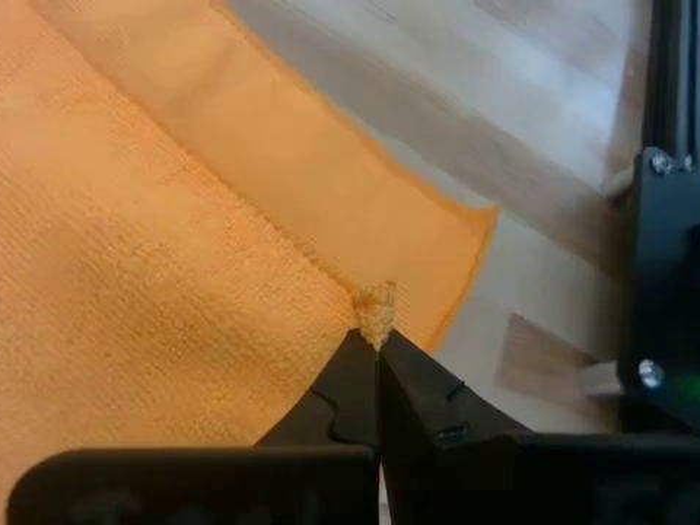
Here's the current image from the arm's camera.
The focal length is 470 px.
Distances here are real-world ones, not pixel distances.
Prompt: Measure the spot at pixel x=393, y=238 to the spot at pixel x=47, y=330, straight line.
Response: 11.8 cm

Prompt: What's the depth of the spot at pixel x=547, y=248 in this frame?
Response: 21.5 cm

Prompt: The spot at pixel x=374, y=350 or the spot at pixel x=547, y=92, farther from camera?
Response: The spot at pixel x=547, y=92

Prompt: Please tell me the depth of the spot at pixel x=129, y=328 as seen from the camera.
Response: 13.0 cm

